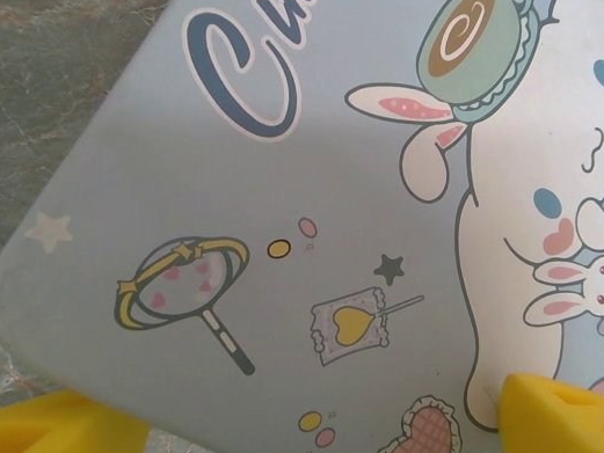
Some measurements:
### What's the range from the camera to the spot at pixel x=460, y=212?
0.087 m

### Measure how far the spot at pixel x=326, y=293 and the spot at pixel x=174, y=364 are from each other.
0.027 m

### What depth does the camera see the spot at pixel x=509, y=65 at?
0.090 m

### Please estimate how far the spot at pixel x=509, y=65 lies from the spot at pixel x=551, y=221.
0.033 m

